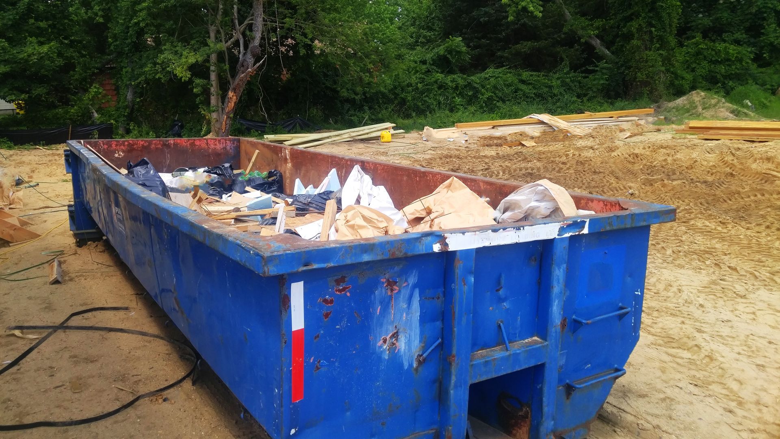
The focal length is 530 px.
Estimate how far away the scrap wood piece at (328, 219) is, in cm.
324.6
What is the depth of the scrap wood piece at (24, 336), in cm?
409.0
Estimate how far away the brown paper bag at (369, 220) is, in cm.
297.9
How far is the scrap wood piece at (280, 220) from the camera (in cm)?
389.3
